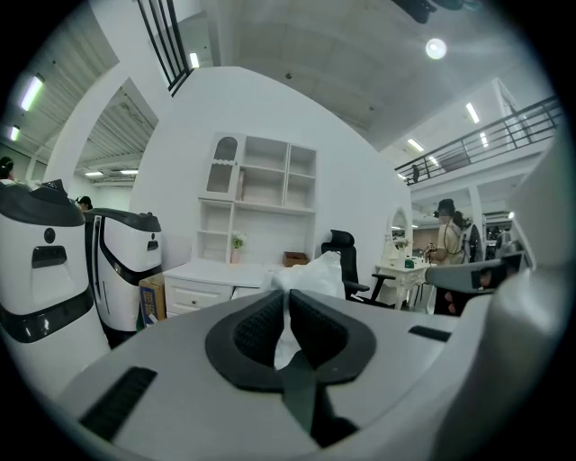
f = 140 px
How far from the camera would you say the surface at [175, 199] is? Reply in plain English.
That's 1061 millimeters.
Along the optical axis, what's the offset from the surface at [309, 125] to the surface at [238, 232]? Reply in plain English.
-372 millimeters, approximately.
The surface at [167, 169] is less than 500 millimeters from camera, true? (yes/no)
no
